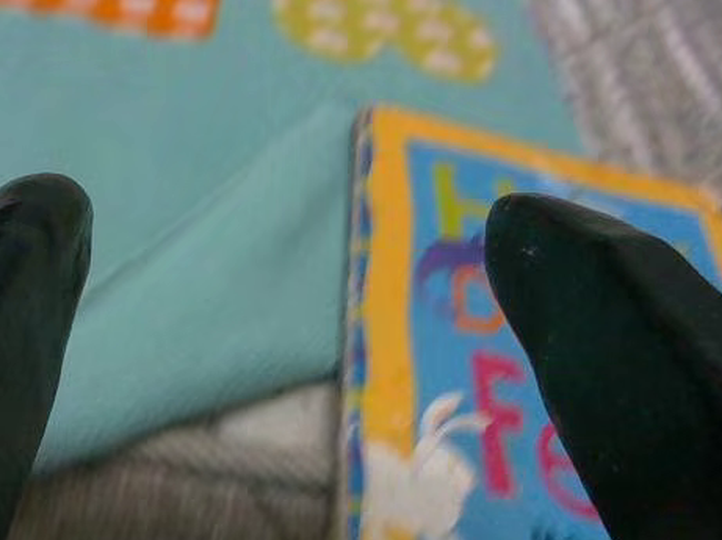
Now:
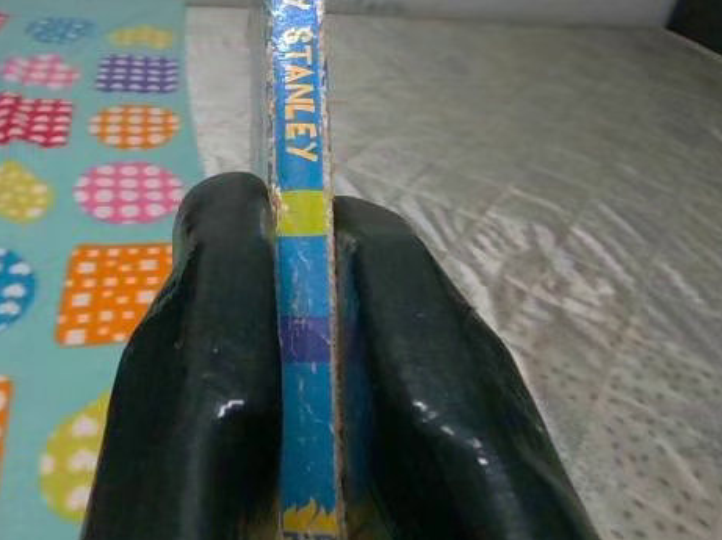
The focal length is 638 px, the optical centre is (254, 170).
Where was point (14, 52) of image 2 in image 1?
out of view
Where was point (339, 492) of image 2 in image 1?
moved
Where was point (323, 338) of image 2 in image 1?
moved
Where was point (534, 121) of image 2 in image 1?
out of view
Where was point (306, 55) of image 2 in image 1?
moved
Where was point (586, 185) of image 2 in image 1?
out of view
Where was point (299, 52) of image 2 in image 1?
moved
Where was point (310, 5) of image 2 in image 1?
out of view
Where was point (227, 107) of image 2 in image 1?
out of view
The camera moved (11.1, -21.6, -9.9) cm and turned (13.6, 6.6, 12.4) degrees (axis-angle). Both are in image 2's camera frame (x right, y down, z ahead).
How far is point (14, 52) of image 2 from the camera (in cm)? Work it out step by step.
Match in image 1: out of view, so can't triangulate
Estimated depth ≈ 103.6 cm
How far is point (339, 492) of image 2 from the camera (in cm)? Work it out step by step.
Match in image 1: it moved, so can't triangulate
Estimated depth ≈ 6.4 cm
